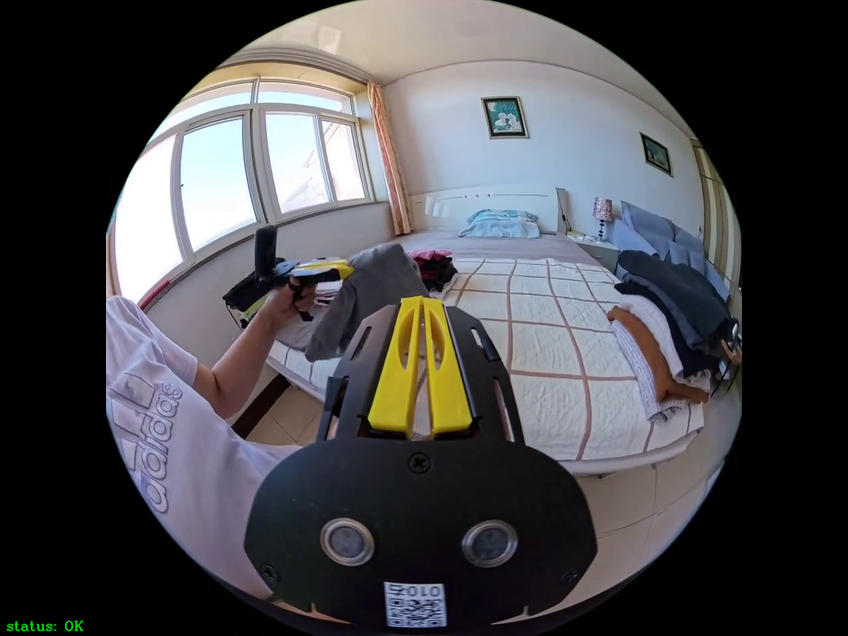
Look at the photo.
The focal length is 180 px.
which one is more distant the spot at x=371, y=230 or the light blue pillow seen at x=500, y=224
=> The spot at x=371, y=230 sits farther back.
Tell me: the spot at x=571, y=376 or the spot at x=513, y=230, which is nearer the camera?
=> The spot at x=571, y=376, it seems.
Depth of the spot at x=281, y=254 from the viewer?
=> About 4.1 ft from the camera.
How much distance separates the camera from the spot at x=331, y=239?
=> Close to 5.7 ft.
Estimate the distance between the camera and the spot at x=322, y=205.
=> Its depth is about 5.7 ft.
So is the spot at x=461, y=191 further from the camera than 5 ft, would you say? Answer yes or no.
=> yes
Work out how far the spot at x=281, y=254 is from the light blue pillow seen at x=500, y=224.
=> About 7.7 ft.
